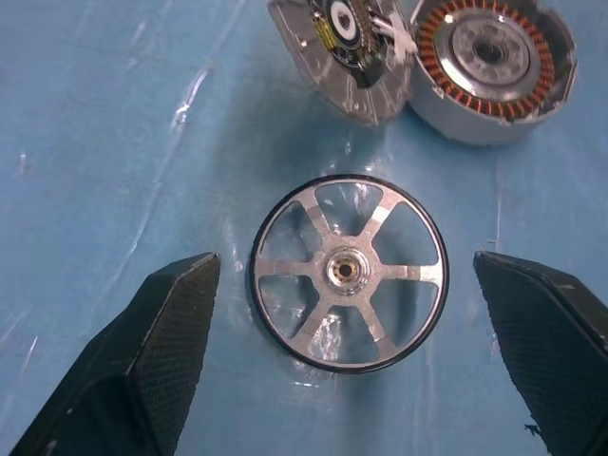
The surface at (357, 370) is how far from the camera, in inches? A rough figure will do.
6 in.
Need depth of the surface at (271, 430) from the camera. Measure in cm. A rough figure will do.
Roughly 15 cm from the viewpoint.
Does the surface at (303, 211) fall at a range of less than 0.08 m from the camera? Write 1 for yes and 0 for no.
0
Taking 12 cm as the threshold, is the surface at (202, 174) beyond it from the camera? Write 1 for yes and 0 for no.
1
